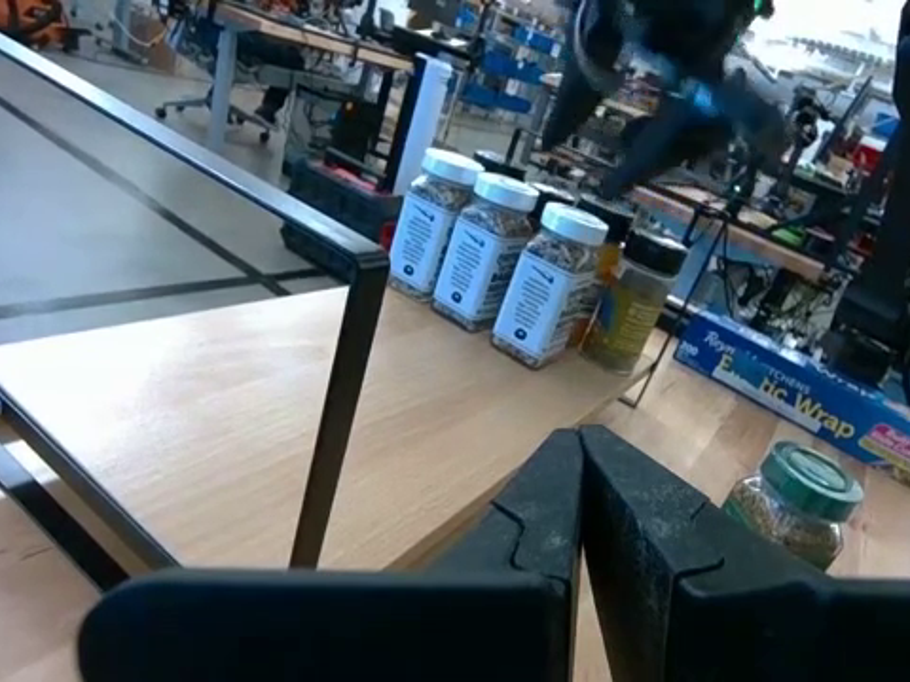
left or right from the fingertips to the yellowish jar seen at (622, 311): right
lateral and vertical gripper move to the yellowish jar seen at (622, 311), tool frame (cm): right: 7; down: 8
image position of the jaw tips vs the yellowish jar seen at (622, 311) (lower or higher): lower
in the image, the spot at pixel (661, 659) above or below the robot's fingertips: below
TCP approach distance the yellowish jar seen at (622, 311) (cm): 34
